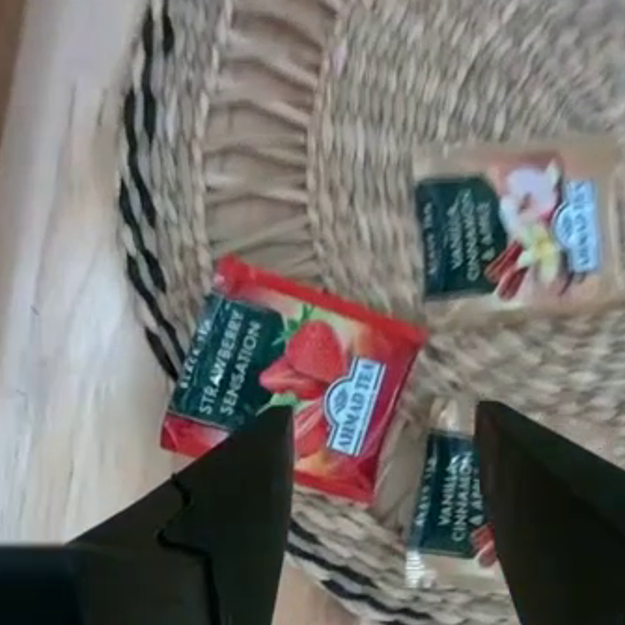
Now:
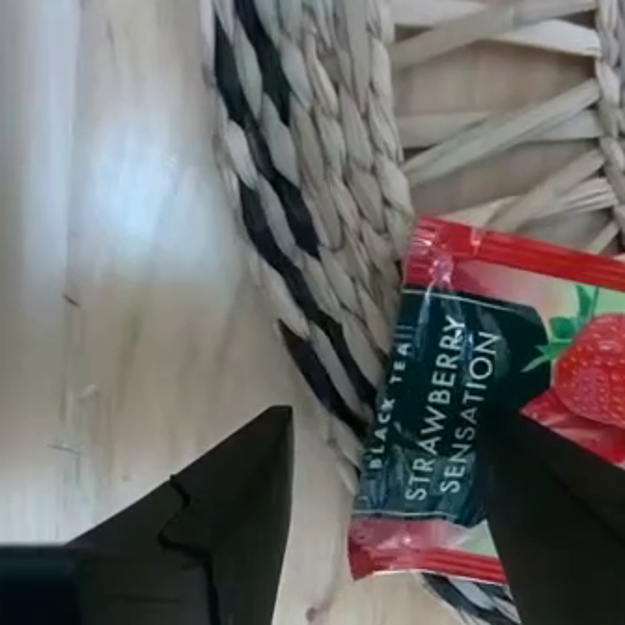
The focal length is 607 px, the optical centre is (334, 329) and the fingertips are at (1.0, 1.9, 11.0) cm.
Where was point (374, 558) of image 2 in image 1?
[174, 441]
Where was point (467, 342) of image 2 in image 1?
[242, 327]
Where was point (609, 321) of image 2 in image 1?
[316, 324]
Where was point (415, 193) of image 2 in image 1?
[214, 262]
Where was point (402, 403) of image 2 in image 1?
[202, 354]
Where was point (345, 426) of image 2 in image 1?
[173, 379]
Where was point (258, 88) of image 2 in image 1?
[139, 210]
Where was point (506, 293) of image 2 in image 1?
[266, 303]
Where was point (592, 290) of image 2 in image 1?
[310, 307]
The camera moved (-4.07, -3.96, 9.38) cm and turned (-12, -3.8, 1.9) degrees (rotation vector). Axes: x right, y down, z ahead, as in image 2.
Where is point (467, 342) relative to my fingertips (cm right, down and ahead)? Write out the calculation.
Same point in image 1: (242, 327)
Lens distortion: small
Corrected for the turn = (242, 327) rotated by (12, 3.8, -1.9) degrees = (279, 201)
Shift in x = 279 − 467 = -188 px
Pixels from centre = 279 − 334 = -55 px
Depth = (focal length × move right − pixels from centre × move ahead) ÷ shift = (607 × (-4.07) − (-55) × 9.38) ÷ (-188) = (-2470.49 − (-515.9)) ÷ (-188) = -1954.59 ÷ (-188) = 10.4 cm
Right of the camera = (x − centre x) × depth ÷ focal length = (467 − 334) × 10.4 ÷ 607 = 2.3 cm
Down from the camera = (y − centre y) × depth ÷ focal length = (342 − 329) × 10.4 ÷ 607 = 0.2 cm
From the fingertips = (right, down, depth) − fingertips = (2.3, 0.2, 10.4) − (1.0, 1.9, 11.0) = (1.3, -1.7, -0.6) cm
Between the fingers? maybe
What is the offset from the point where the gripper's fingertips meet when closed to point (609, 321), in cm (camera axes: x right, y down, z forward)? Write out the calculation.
Same point in image 1: (316, 324)
Lens distortion: small
Corrected for the turn = (316, 324) rotated by (12, 3.8, -1.9) degrees = (354, 195)
Shift in x = 354 − 609 = -255 px
Pixels from centre = 354 − 334 = 20 px
Depth = (focal length × move right − pixels from centre × move ahead) ÷ shift = (607 × (-4.07) − 20 × 9.38) ÷ (-255) = (-2470.49 − 187.6) ÷ (-255) = -2658.09 ÷ (-255) = 10.4 cm
Right of the camera = (x − centre x) × depth ÷ focal length = (609 − 334) × 10.4 ÷ 607 = 4.7 cm
Down from the camera = (y − centre y) × depth ÷ focal length = (321 − 329) × 10.4 ÷ 607 = -0.1 cm
From the fingertips = (right, down, depth) − fingertips = (4.7, -0.1, 10.4) − (1.0, 1.9, 11.0) = (3.7, -2.0, -0.6) cm
Between the fingers? no
